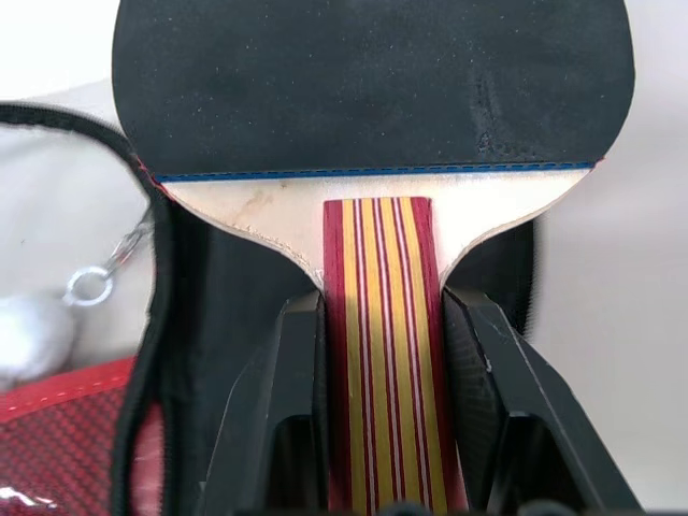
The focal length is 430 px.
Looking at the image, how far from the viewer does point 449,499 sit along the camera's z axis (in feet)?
0.25

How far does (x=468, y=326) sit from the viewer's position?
0.07 meters

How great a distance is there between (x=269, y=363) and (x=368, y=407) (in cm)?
2.3

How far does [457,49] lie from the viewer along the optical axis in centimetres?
11.1

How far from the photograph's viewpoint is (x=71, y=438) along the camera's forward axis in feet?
0.56

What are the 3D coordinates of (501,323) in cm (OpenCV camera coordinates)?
(2.8, 1.1, 7.3)

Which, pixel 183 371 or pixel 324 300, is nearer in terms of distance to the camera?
pixel 324 300

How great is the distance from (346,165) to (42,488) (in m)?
0.18

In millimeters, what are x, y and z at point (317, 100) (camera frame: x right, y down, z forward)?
(-6, -41, 109)

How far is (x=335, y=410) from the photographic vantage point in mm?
79

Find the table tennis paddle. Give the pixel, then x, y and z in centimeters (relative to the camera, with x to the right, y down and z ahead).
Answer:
[371, 119], at (0.8, -3.5, 10.8)

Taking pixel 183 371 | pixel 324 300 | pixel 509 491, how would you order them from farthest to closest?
pixel 183 371 → pixel 324 300 → pixel 509 491

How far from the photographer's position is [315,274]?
0.312 feet

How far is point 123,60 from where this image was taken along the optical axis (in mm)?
110

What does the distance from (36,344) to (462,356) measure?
187 mm

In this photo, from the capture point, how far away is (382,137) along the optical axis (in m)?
0.11

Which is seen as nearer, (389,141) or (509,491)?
(509,491)

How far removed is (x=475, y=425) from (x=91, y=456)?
0.17 meters
